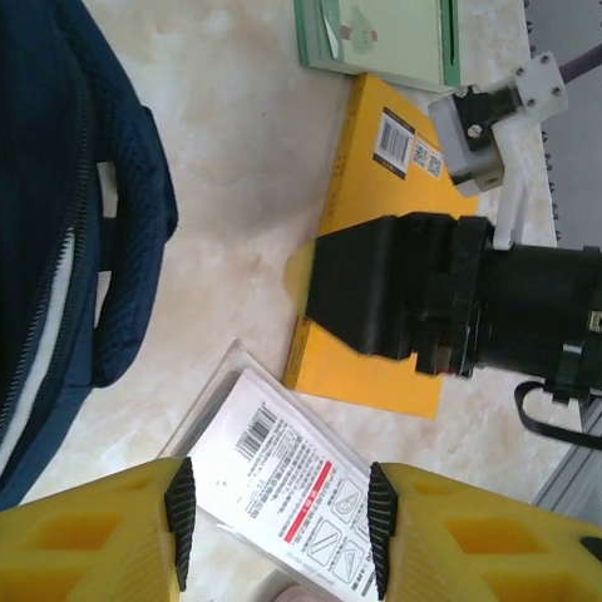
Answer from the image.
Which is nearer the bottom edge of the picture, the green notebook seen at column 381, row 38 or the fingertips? the fingertips
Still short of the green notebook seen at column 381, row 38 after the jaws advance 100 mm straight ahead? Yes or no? yes
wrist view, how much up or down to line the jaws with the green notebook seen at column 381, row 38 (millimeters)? up: 89 mm
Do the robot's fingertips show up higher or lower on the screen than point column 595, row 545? higher
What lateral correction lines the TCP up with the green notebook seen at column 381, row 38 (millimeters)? right: 68 mm
